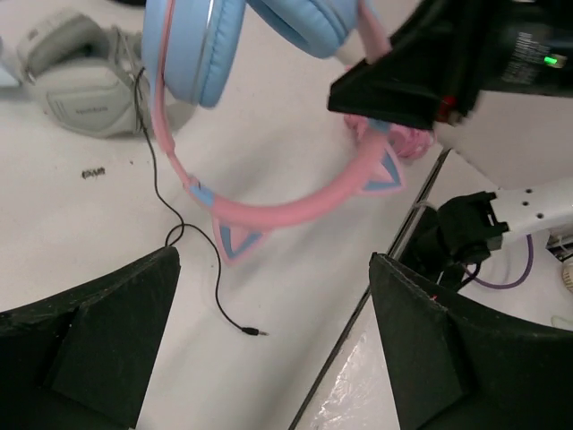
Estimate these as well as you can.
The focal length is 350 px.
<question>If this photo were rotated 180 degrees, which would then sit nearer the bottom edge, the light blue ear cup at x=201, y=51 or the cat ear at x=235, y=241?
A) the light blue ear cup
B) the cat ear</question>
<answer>A) the light blue ear cup</answer>
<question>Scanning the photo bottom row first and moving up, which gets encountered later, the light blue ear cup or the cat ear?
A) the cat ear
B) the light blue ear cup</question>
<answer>B) the light blue ear cup</answer>
